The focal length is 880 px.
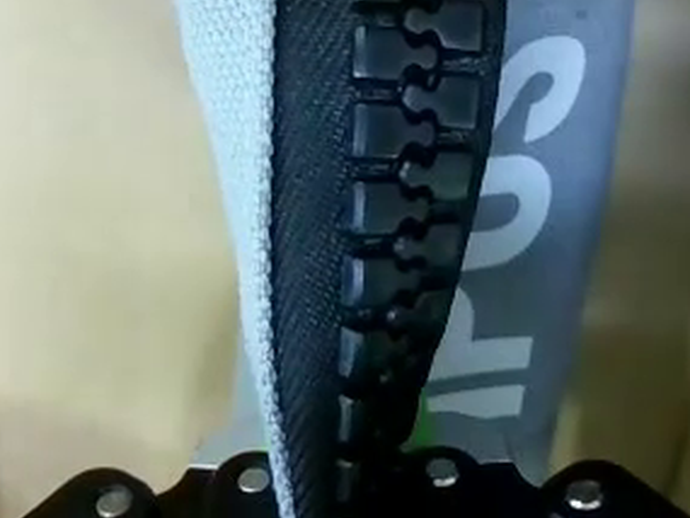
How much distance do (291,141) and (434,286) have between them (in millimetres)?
20

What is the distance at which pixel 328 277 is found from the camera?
0.085 meters

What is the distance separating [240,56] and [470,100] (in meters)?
0.022

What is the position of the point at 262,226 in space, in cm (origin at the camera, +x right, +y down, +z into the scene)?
(-0.8, -0.3, 8.2)

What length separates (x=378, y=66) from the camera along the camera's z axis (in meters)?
0.078

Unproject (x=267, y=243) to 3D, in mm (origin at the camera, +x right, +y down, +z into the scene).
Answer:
(-7, -1, 83)

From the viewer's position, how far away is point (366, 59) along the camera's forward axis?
0.254 ft

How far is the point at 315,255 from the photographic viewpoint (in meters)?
0.084

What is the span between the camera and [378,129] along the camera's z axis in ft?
0.261

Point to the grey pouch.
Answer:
(572, 185)

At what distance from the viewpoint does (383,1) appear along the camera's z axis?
7.6 centimetres

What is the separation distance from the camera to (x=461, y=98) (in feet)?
0.261

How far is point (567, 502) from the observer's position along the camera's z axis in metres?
0.099
